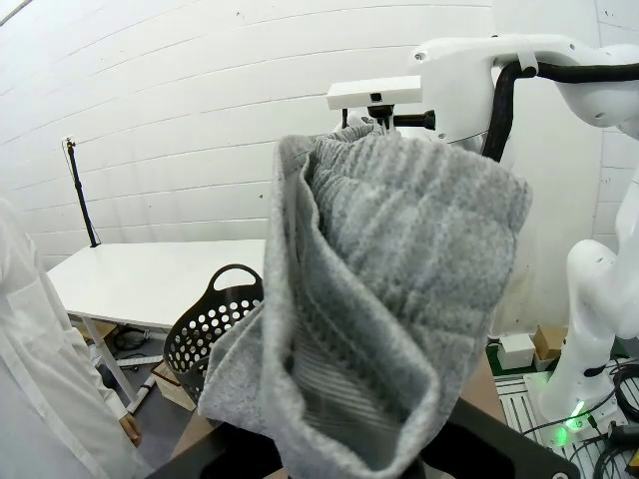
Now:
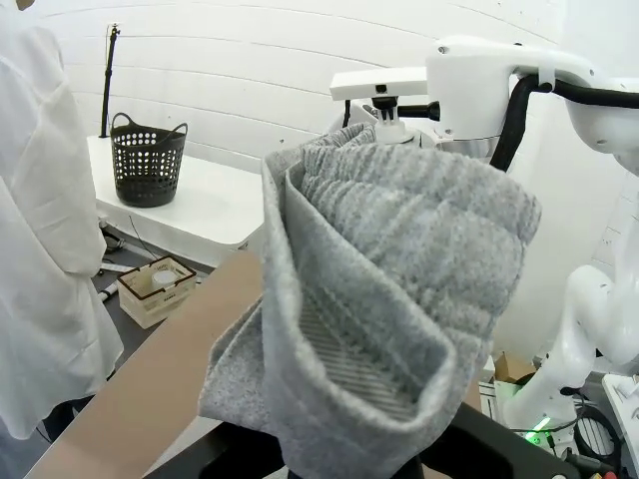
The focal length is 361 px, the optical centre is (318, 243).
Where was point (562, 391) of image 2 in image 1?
[586, 374]
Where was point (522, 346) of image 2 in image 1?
[556, 313]
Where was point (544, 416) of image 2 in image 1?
[578, 401]
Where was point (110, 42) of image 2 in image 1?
[69, 156]
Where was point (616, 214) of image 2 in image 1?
[606, 151]
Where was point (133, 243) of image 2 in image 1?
[156, 331]
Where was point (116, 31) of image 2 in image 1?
[71, 144]
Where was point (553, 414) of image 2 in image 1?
[586, 396]
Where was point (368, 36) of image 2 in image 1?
[307, 68]
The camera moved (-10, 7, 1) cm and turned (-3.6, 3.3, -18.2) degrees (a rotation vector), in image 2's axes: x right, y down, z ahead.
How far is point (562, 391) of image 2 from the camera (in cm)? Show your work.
Same point in image 1: (586, 374)
Lens distortion: too large to triangulate
Depth ≈ 58.4 cm
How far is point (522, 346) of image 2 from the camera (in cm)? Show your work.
Same point in image 1: (556, 313)
Lens distortion: too large to triangulate
Depth ≈ 181.8 cm
